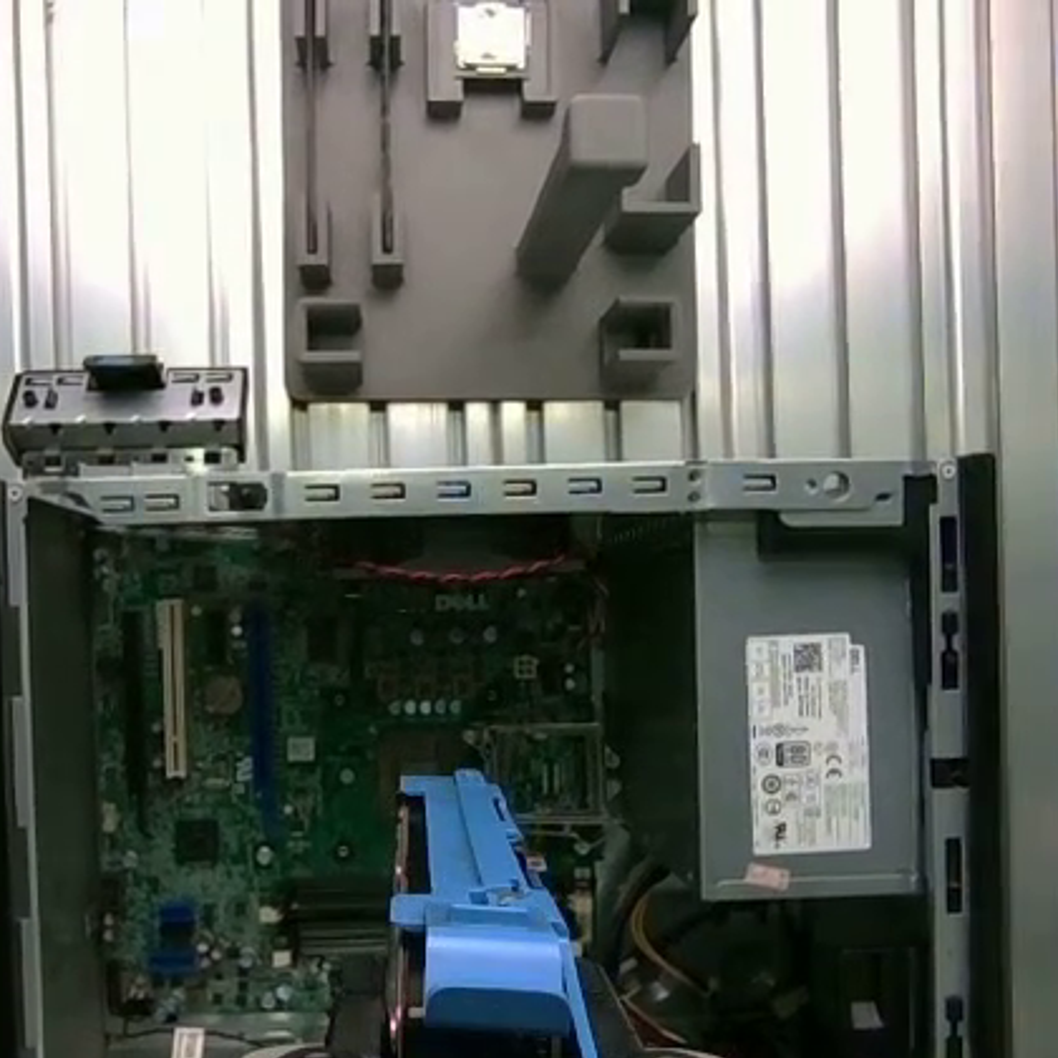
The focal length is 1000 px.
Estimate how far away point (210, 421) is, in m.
0.37
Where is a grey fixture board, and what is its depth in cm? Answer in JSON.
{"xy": [520, 132], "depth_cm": 49.7}
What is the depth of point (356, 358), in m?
0.46
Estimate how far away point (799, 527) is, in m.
0.34
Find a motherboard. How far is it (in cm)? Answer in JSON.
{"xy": [280, 673], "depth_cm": 48.7}
